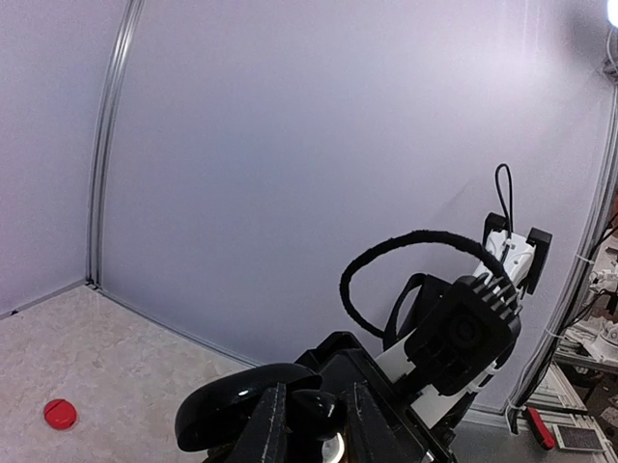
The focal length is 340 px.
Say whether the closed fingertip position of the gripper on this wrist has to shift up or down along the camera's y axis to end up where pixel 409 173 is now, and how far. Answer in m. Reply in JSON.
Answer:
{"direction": "up", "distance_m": 0.149}

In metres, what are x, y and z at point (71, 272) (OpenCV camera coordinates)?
(-0.578, 0.098, 0.687)

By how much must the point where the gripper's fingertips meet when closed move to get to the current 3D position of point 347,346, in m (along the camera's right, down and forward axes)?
(0.019, 0.013, 0.088)

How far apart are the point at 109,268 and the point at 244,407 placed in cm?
81.8

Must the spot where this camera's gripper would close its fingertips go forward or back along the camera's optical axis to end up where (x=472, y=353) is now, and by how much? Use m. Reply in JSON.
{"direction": "forward", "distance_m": 0.027}

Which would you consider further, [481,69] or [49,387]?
[481,69]

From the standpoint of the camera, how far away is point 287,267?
0.630 metres

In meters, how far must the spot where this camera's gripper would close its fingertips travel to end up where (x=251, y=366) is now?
0.564

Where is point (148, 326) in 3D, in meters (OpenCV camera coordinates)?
(-0.329, 0.192, 0.625)

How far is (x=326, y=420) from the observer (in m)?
0.079

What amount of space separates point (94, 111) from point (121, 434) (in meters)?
0.649

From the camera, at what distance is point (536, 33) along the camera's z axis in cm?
44.0

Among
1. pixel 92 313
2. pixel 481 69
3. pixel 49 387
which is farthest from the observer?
pixel 92 313

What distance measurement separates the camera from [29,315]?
508mm

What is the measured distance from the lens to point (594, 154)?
452 millimetres

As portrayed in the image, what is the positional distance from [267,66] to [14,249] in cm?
62.2

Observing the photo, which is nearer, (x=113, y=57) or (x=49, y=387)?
(x=49, y=387)

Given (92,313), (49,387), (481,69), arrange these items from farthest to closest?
(92,313) > (481,69) > (49,387)

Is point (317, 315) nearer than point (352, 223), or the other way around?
point (352, 223)

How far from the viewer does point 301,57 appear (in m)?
0.553

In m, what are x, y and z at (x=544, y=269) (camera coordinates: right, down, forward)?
(0.422, 0.068, 0.514)

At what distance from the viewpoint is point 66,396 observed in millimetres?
379

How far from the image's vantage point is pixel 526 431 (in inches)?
19.95

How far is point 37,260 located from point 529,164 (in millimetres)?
983

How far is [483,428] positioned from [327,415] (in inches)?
25.20

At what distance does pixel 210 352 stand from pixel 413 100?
1.915ft

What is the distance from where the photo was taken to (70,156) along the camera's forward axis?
60.0 cm
